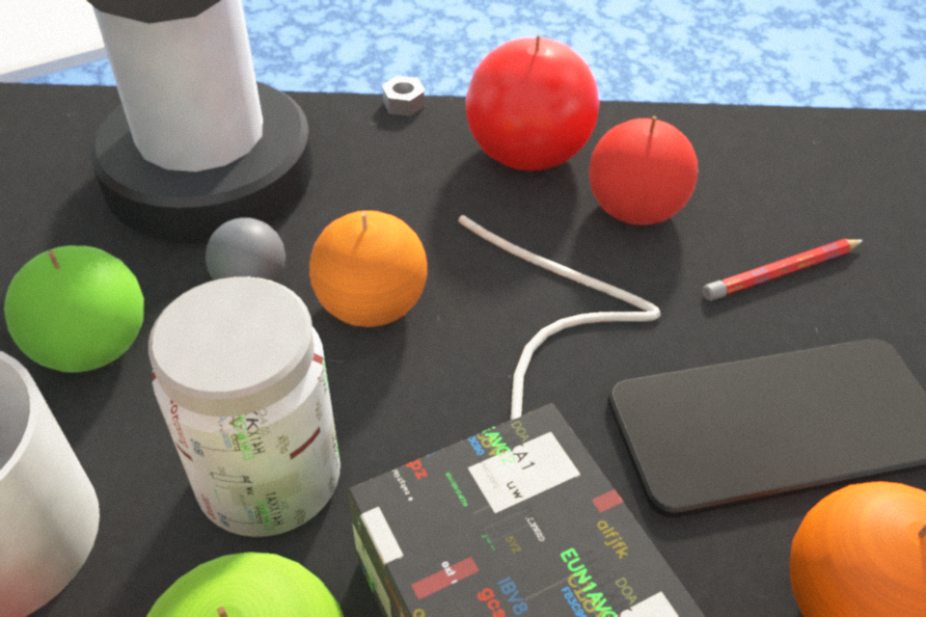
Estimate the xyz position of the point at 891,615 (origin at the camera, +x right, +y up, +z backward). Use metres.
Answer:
(0.157, -0.112, -0.325)

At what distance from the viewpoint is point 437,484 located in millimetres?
350

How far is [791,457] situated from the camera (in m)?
0.426

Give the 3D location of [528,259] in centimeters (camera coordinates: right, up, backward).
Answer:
(3.8, 2.9, -52.2)

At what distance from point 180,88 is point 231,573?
276mm

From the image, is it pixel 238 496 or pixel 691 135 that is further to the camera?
pixel 691 135

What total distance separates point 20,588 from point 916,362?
1.468ft

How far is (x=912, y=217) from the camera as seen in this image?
0.557m

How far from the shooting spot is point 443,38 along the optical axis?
2169 millimetres

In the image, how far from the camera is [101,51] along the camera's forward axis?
129.6 centimetres

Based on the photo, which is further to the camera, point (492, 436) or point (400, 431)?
point (400, 431)

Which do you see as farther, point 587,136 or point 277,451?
point 587,136

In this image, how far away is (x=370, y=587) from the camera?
1.262 feet

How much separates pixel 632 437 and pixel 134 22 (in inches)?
12.74

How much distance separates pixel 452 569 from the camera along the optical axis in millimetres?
326

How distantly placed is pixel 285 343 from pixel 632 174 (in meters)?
0.250

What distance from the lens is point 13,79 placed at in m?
1.256
